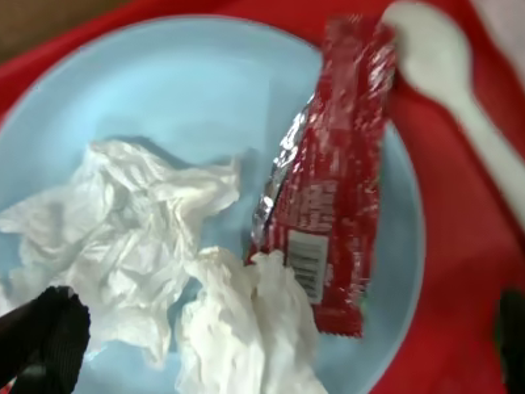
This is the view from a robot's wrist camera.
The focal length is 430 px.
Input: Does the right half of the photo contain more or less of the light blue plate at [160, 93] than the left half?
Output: Less
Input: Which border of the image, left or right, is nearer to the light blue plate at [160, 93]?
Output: Left
